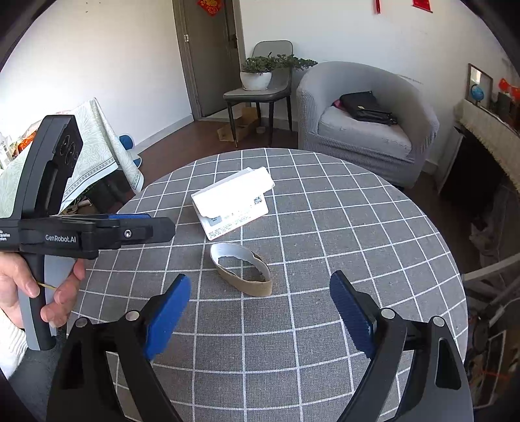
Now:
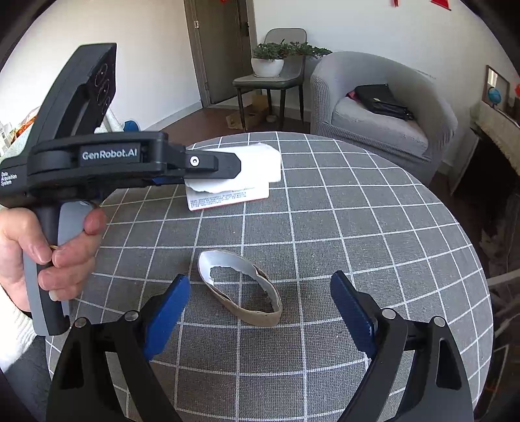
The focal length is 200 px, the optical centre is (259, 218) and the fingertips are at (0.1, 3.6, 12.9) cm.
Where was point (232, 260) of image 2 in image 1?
[235, 249]
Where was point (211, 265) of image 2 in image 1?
[219, 255]
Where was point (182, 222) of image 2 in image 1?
[192, 225]
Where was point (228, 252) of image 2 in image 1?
[231, 244]
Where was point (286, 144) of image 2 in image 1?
[274, 159]
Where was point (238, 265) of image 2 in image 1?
[239, 253]
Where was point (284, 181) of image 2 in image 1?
[272, 190]
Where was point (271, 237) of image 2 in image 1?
[263, 233]
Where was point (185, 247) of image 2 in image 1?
[196, 244]
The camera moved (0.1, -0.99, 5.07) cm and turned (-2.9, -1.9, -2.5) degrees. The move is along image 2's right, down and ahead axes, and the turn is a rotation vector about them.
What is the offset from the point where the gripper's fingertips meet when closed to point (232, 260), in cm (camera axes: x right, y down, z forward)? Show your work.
Same point in image 1: (235, 249)
Lens distortion: small
Without the rotation = (235, 249) rotated by (2.9, 1.9, 2.5) degrees = (241, 238)
Disparity in y = 238 - 260 = -22 px
Pixels from centre = 238 - 218 = 20 px
Depth = (focal length · move down - pixels from centre · move ahead) / disparity = (200 · (-0.99) - 20 · 5.07) / (-22) = (-198 - 101.4) / (-22) = -299.4 / (-22) = 13.6 cm
Right of the camera = (x - centre x) · depth / focal length = (232 - 259) · 13.6 / 200 = -1.8 cm
Down from the camera = (y - centre y) · depth / focal length = (260 - 218) · 13.6 / 200 = 2.9 cm
From the fingertips = (right, down, depth) - fingertips = (-1.8, 2.9, 13.6) - (0.1, 3.6, 12.9) = (-1.9, -0.7, 0.7) cm
Between the fingers? maybe
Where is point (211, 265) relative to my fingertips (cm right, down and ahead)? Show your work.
Same point in image 1: (219, 255)
Lens distortion: too large to triangulate
Estimated depth ≈ 14.4 cm
Right of the camera ≈ -3.6 cm
Down from the camera ≈ 3.5 cm
From the fingertips = (right, down, depth) - fingertips = (-3.6, 3.5, 14.4) - (0.1, 3.6, 12.9) = (-3.7, -0.1, 1.5) cm
Between the fingers? maybe
